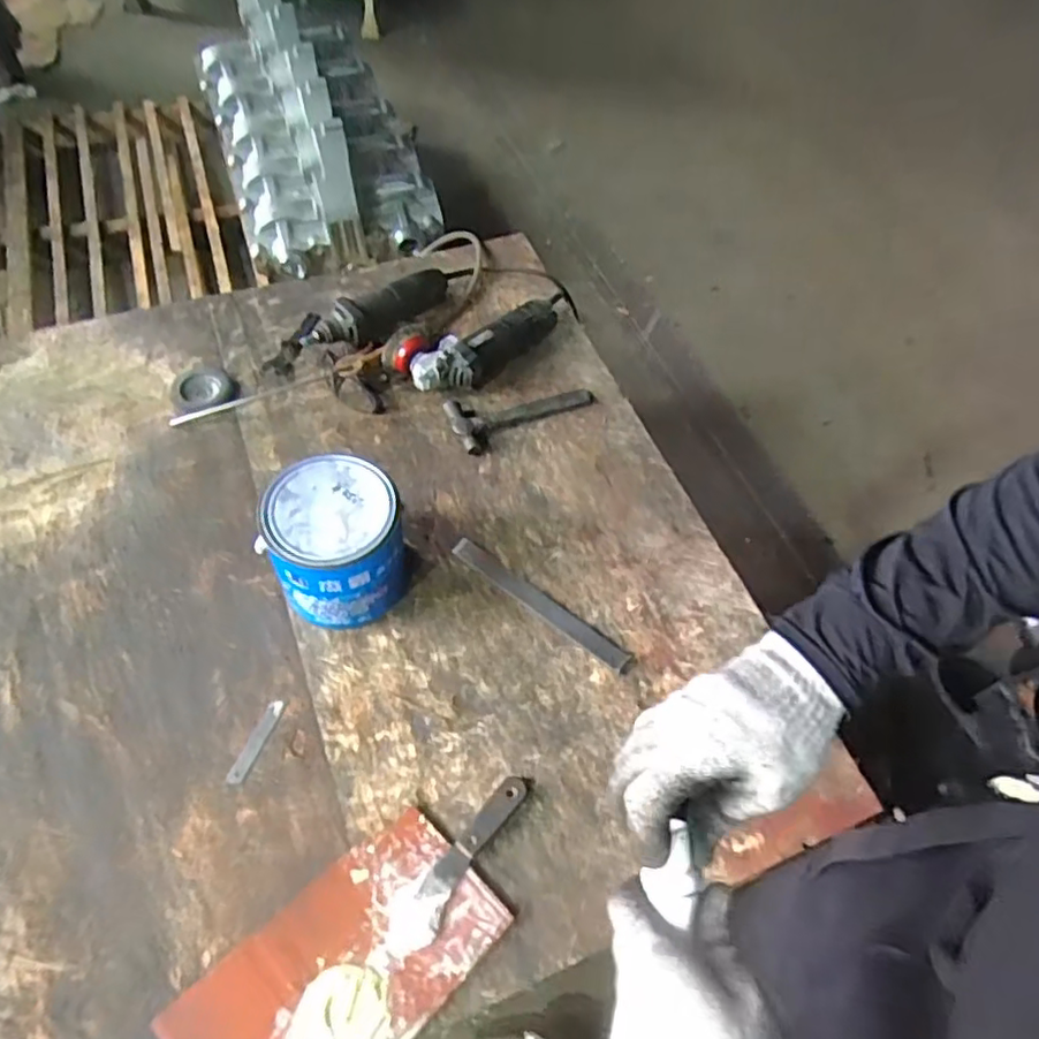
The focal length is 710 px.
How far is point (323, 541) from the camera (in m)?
0.793
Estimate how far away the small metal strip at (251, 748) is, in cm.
81.3
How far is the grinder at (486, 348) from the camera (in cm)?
113.4
